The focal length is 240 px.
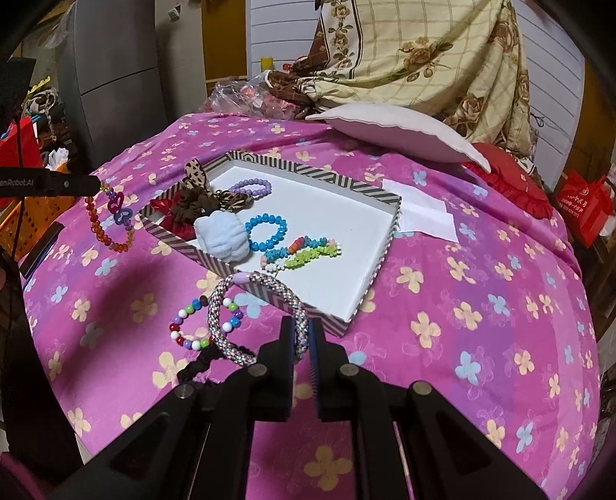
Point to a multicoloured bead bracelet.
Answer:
(200, 327)

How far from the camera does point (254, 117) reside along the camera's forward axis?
740 mm

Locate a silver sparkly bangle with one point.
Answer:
(252, 304)

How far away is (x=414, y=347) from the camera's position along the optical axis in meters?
0.202

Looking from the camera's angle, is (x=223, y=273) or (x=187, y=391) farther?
(x=223, y=273)

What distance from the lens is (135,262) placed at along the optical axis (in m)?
0.276

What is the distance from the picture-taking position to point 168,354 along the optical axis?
19.8 centimetres

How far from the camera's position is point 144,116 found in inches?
39.56

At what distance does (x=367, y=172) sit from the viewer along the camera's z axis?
442 mm

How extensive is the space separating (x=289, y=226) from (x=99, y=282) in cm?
29.4

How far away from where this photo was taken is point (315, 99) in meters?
0.729

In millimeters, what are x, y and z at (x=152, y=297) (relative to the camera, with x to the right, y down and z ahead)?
(-173, 41, 241)

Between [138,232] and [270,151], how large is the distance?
339 millimetres

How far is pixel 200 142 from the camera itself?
1.874 ft

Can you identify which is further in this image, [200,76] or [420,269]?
[200,76]

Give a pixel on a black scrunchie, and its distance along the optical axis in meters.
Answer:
(196, 365), 0.186 meters

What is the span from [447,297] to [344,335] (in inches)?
5.70

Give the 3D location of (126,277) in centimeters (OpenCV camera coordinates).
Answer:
(-23.2, 1.9, 25.8)

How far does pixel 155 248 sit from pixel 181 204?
0.241ft

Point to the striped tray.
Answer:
[381, 246]

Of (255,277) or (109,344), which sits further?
(109,344)
